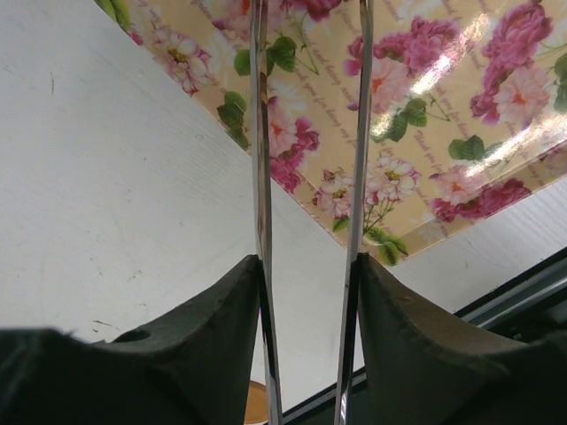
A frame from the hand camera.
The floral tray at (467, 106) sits 21.7cm from the camera.
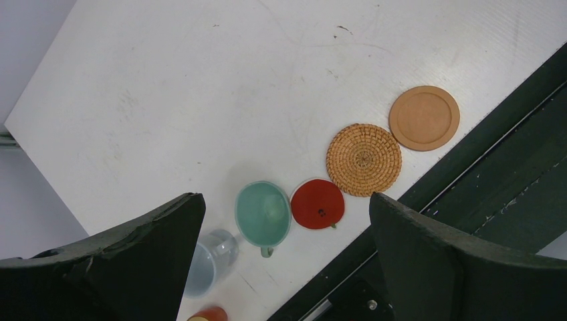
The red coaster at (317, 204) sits 45.0cm from the camera.
